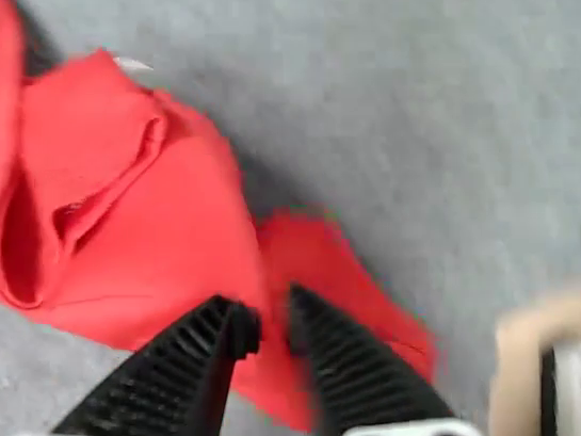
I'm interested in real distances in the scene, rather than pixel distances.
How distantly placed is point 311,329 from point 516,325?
177mm

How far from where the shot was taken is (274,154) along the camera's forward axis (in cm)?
25.6

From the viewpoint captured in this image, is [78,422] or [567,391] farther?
[567,391]

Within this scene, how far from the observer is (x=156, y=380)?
9.1 cm

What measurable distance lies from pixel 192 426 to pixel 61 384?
192 mm

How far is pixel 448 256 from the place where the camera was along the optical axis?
0.823 feet

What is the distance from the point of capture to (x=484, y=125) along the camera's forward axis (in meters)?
0.259

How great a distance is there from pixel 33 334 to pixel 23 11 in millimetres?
175

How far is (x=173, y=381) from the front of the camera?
9.2cm

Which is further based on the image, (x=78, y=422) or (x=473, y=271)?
(x=473, y=271)

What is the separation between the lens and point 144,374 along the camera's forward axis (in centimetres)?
9.2

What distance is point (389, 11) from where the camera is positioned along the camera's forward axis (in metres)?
0.267

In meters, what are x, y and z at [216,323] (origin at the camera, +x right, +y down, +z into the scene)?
(-0.018, 0.025, 0.115)

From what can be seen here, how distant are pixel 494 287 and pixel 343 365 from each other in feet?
0.584

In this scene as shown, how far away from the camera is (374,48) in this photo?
0.264 meters

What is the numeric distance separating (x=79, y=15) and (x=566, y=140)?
0.270 metres

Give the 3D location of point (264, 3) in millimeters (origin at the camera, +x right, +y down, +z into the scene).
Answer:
(-14, -118, 266)

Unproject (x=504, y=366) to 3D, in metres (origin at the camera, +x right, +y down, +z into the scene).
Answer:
(0.106, 0.074, 0.246)

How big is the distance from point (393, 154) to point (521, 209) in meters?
0.071

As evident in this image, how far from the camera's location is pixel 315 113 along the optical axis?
0.259 meters
